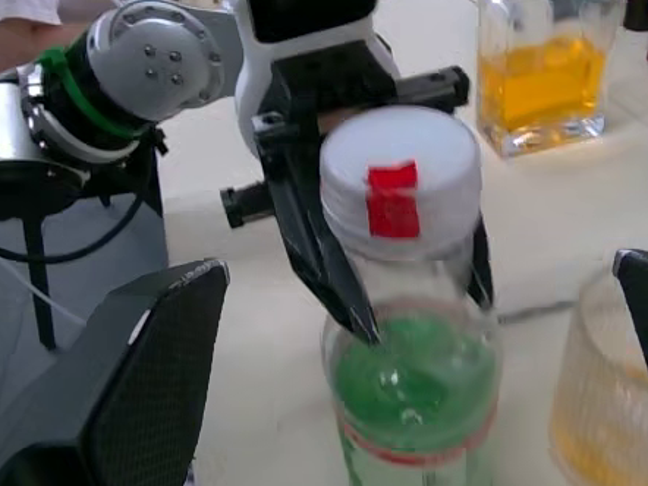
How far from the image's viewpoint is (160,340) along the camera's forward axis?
75 millimetres

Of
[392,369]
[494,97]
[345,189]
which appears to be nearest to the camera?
[345,189]

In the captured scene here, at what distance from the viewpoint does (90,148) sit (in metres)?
0.317

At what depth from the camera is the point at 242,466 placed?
11.07 inches

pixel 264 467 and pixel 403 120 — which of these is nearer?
pixel 403 120

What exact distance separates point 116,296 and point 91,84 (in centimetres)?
24.0

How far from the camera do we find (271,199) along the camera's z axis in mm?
196

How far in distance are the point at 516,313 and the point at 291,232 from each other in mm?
198

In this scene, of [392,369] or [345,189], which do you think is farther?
[392,369]

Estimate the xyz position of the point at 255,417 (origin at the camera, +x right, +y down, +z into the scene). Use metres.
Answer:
(-0.034, 0.090, 0.300)

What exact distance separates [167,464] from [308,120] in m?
0.127

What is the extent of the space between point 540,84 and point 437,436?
31.9cm

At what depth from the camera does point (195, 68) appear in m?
0.277

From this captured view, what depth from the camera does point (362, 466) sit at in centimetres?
19.5

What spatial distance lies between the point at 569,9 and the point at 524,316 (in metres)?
0.223

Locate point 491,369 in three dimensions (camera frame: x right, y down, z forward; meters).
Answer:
(0.053, 0.040, 0.178)

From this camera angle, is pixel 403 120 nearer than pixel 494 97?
Yes

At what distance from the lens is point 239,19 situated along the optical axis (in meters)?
0.179

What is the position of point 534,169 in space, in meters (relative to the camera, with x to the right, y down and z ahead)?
(0.162, -0.057, 0.430)

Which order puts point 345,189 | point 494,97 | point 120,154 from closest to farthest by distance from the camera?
point 345,189, point 120,154, point 494,97

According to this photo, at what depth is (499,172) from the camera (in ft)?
1.420

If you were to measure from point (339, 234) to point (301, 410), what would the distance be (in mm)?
187

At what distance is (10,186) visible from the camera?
1.044ft
